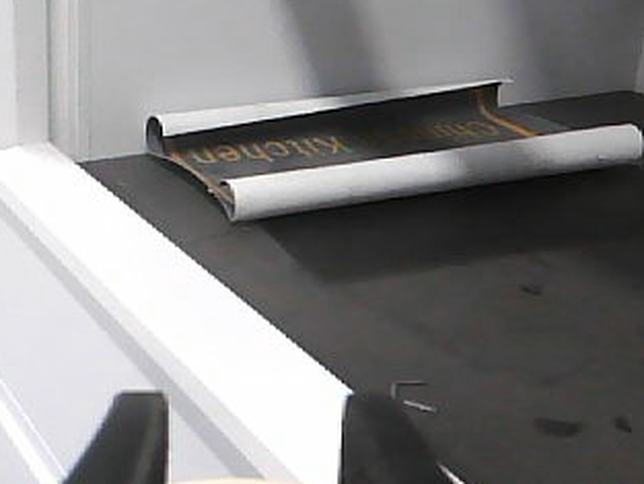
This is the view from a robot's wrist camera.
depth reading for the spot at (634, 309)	28.1 inches.
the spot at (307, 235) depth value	30.8 inches.
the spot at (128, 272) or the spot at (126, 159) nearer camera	The spot at (128, 272).
